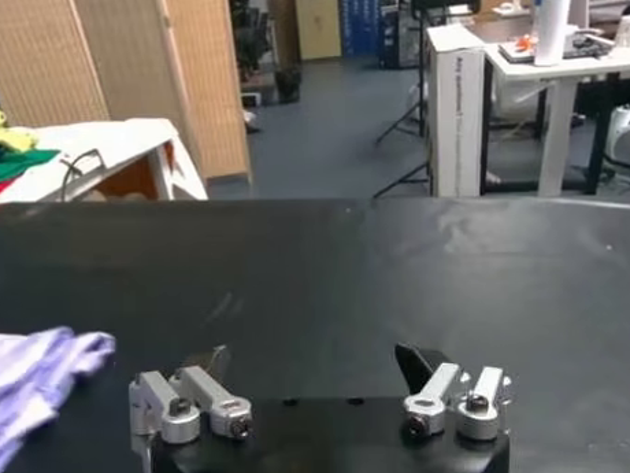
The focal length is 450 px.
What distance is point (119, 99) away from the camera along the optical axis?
229.8 centimetres

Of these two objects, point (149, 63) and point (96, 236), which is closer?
point (96, 236)

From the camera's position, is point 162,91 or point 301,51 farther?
point 301,51

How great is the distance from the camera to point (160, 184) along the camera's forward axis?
132.8 cm

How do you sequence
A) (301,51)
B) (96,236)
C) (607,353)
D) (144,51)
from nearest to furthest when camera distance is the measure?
1. (607,353)
2. (96,236)
3. (144,51)
4. (301,51)

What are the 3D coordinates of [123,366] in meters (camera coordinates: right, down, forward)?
(-0.168, 0.114, 0.383)

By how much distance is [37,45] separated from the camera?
2138 millimetres

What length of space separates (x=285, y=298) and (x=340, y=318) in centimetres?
6.5

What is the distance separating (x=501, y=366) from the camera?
0.339 metres

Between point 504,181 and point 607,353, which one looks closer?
point 607,353

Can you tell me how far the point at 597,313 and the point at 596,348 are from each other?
4.4cm

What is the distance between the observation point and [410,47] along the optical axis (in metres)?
5.866

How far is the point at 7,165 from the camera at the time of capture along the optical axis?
90.2cm

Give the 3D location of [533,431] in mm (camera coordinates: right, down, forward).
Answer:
(139, 124, 289)

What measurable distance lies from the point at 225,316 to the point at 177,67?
1.995 m

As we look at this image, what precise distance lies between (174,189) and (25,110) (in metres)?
1.473

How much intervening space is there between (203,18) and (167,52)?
1.200 feet

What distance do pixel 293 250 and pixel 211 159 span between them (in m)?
2.370

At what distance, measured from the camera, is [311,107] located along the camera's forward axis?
460.4 centimetres

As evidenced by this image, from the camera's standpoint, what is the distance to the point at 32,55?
214.8 centimetres

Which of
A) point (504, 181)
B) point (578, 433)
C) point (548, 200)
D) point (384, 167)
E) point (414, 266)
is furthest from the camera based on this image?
point (384, 167)

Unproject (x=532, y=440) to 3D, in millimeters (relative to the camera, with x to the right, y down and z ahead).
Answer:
(135, 127, 283)

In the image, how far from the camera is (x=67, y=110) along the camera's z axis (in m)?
2.299
